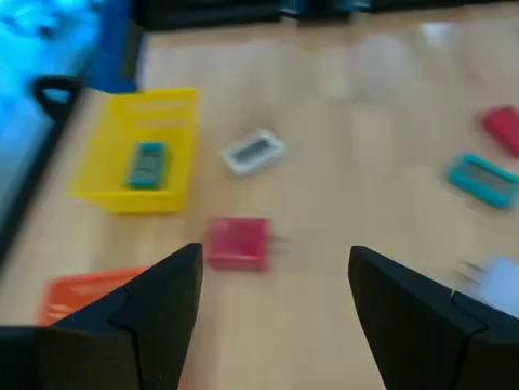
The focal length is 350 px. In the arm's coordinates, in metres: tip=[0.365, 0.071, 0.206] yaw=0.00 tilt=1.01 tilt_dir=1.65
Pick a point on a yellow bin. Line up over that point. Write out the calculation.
Yellow bin: at (109, 163)
Spot straight below the gripper: (292, 384)
Gap right in the picture ≈ -0.190 m
Gap up in the picture ≈ 0.230 m
Picture right, in the arm's axes = (cos(yaw), sin(yaw)) = (cos(0.00), sin(0.00)) = (1.000, 0.000)
Picture up, in the arm's axes = (-sin(yaw), cos(yaw)) = (0.000, 1.000)
Move = gap right × picture right + gap up × picture up = -0.190 × (1.000, 0.000) + 0.230 × (0.000, 1.000) = (-0.190, 0.230) m
Goal = tip + move = (0.365, 0.071) + (-0.190, 0.230) = (0.175, 0.301) m
Distance to move = √((-0.190)² + 0.230²) = 0.298 m
Lined up before moving (within 0.02 m)? 0.298 ≥ 0.02, so no
